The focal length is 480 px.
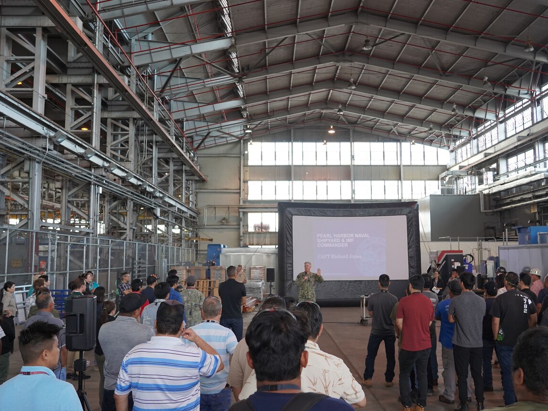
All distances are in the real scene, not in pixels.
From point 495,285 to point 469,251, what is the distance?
58.5 feet

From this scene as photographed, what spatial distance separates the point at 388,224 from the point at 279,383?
586 inches

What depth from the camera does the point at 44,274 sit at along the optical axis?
7872mm

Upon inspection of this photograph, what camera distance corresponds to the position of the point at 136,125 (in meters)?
19.7

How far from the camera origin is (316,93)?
26.9 metres

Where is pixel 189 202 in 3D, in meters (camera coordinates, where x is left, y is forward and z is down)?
(5.29, 30.23, -0.19)

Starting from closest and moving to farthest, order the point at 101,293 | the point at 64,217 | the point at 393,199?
the point at 101,293, the point at 64,217, the point at 393,199

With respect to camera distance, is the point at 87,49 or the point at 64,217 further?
the point at 64,217

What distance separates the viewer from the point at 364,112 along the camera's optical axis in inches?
1132

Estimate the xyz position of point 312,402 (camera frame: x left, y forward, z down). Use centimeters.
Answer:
(-11, 141, 58)

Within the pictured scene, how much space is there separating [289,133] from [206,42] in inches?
587

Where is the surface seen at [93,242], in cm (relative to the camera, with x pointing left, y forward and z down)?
(520, 1397, 107)

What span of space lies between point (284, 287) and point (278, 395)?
14.5m

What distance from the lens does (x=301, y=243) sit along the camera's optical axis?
15923mm

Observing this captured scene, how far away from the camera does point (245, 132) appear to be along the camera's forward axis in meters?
30.1

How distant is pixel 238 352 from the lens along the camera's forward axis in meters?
3.27

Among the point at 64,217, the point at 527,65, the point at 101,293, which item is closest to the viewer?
the point at 101,293

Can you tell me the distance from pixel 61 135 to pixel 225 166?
20.0 meters

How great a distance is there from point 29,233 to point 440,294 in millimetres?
10848

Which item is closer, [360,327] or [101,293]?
[101,293]

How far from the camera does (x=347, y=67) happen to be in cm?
2364

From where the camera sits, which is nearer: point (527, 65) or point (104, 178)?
point (104, 178)

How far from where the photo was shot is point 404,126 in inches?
1168
